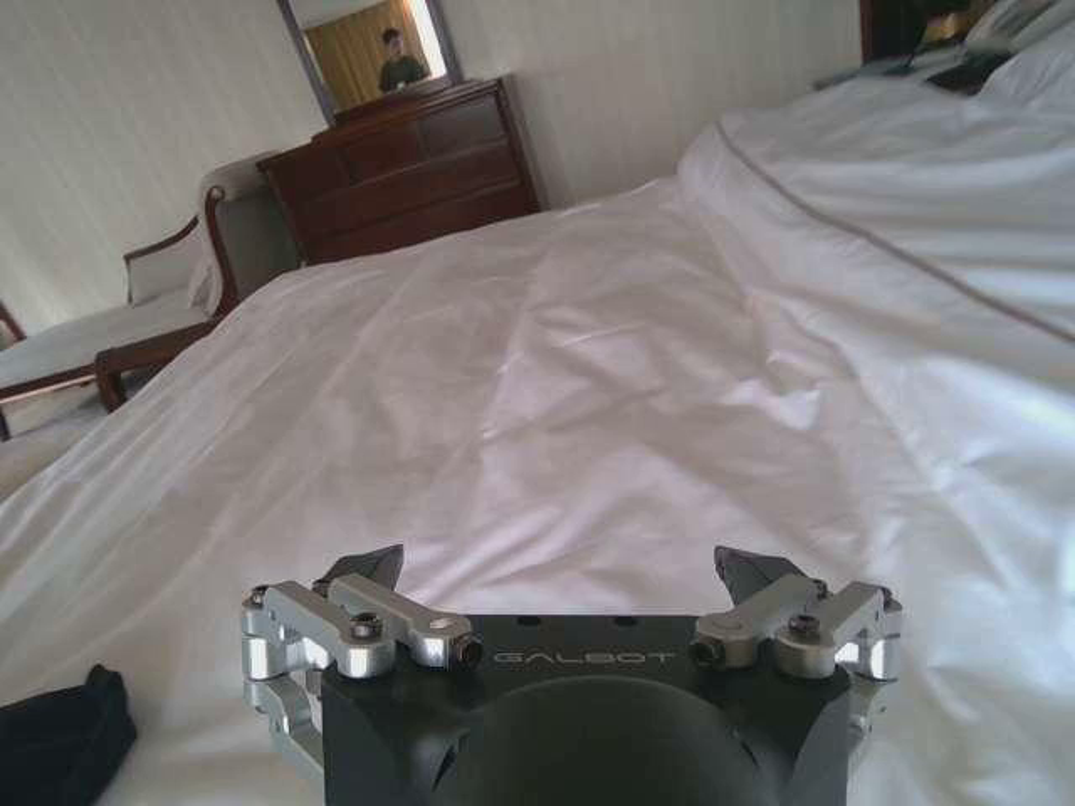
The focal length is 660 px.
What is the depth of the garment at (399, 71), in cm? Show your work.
Actual size ≈ 21.0 cm
Edges: (380, 79), (421, 64)
Apparent size = √((421 - 380)² + (79 - 64)²) = 44 px
Distance from the camera = focal length × actual size / apparent size = 660 × 21.0 / 44 = 315.0 cm
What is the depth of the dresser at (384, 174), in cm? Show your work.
Actual size ≈ 112.1 cm
Edges: (280, 202), (519, 140)
Apparent size = √((519 - 280)² + (202 - 140)²) = 247 px
Distance from the camera = focal length × actual size / apparent size = 660 × 112.1 / 247 = 299.5 cm
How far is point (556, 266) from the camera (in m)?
1.04
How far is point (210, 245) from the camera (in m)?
2.82
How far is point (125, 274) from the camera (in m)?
3.71
